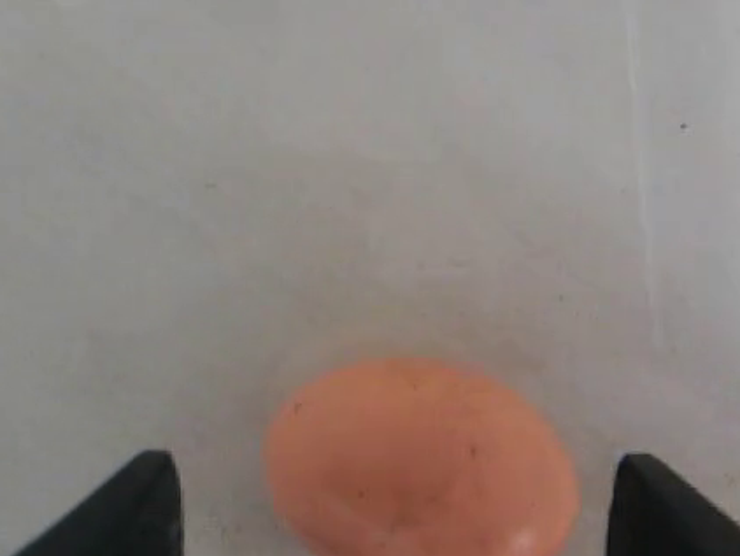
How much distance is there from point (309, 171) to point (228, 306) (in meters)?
0.03

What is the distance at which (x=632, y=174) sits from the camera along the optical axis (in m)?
0.18

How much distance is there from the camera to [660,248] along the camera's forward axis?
7.34 inches

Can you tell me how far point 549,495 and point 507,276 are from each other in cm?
4.7

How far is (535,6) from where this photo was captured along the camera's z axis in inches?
7.17

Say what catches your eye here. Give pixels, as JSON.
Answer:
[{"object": "brown egg", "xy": [418, 479]}]

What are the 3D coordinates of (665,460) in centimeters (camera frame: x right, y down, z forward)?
(6.5, 4.0, 18.8)

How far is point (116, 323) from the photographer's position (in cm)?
18.1

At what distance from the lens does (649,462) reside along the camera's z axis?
0.11 meters

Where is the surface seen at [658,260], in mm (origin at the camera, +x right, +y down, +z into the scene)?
(63, -4, 186)

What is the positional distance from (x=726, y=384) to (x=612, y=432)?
28 millimetres

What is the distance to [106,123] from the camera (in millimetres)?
178

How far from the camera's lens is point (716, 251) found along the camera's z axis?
18.7 cm

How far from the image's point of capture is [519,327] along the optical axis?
0.608ft

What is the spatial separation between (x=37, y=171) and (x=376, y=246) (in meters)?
0.07
